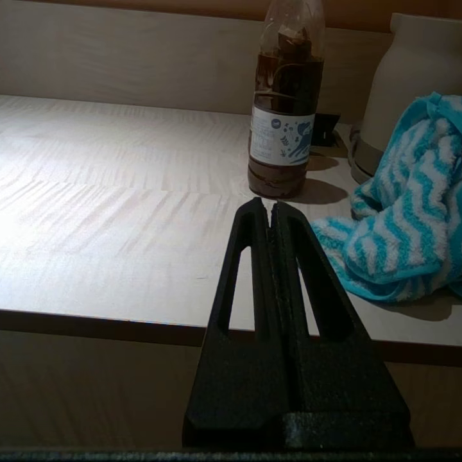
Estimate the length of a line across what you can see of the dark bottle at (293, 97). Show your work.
Actual size ≈ 6.2 cm
Edges: (255, 93), (317, 101)
Apparent size = √((317 − 255)² + (101 − 93)²) = 63 px
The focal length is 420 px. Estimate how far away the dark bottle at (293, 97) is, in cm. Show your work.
Depth = focal length × actual size / apparent size = 420 × 6.2 / 63 = 41.3 cm
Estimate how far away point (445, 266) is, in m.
0.301
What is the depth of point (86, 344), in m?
0.289
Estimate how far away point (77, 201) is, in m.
0.419
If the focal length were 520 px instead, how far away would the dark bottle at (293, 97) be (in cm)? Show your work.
Depth = focal length × actual size / apparent size = 520 × 6.2 / 63 = 51.2 cm
